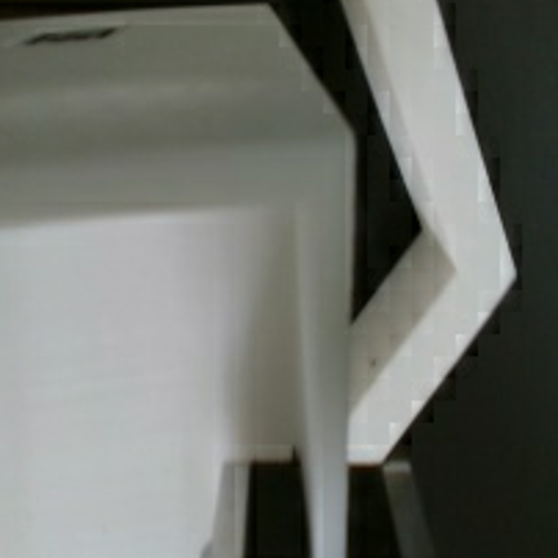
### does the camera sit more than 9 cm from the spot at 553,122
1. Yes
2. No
1. Yes

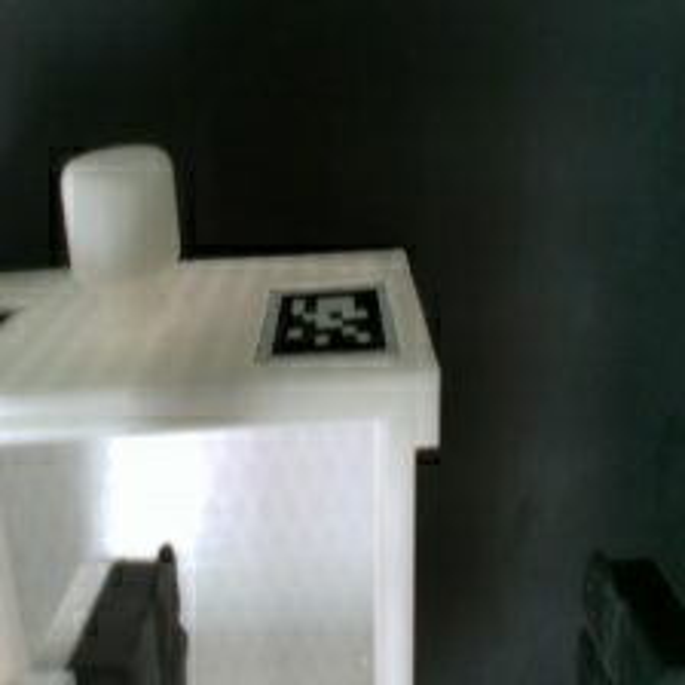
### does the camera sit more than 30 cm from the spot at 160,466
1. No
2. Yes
1. No

